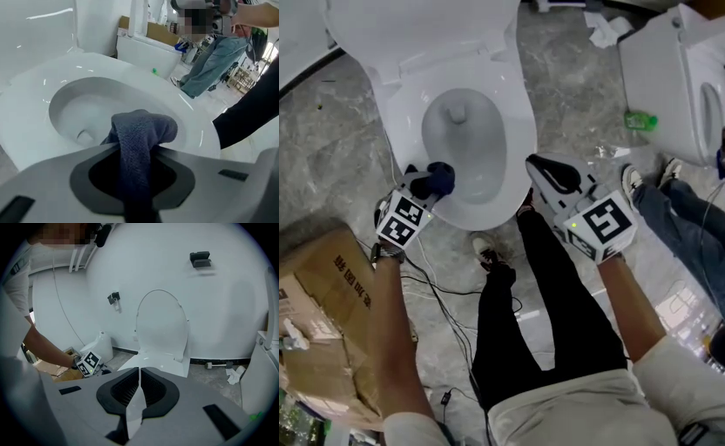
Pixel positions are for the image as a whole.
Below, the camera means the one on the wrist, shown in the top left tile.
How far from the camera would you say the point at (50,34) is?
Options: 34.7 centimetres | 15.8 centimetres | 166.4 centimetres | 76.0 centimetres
15.8 centimetres
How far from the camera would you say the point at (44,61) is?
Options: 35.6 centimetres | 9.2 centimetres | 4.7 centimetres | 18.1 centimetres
18.1 centimetres
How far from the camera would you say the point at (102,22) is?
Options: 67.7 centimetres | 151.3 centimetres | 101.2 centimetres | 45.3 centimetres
67.7 centimetres
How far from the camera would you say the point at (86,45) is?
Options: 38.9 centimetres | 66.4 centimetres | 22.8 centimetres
66.4 centimetres
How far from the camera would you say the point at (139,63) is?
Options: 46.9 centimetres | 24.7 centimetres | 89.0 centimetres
89.0 centimetres
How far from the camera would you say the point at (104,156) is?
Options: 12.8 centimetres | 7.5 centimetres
7.5 centimetres
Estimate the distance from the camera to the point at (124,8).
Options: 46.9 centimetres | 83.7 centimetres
83.7 centimetres
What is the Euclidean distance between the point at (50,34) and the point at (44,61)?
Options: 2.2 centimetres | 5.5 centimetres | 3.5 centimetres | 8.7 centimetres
8.7 centimetres
